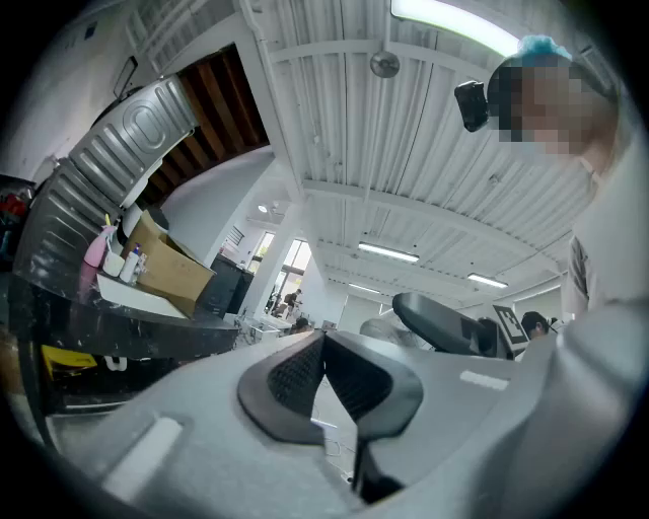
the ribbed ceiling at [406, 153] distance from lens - 1.42 metres
